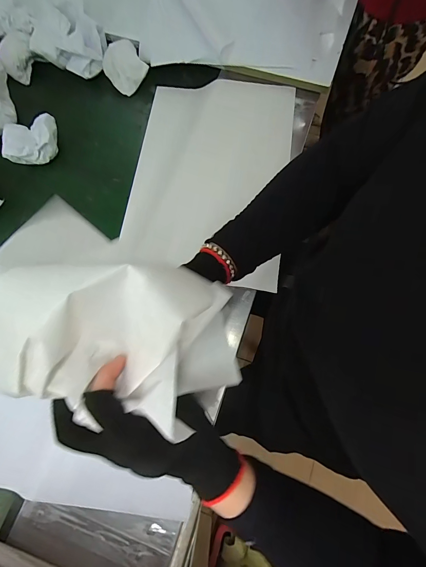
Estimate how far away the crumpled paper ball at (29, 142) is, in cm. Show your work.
Endpoints: (1, 139), (57, 139)
Physical span ≈ 11.9 cm
Span in the image = 57 − 1 = 56 px
Focal length ≈ 290 px
Depth = focal length × physical span / span in the image = 290 × 11.9 / 56 = 61.6 cm
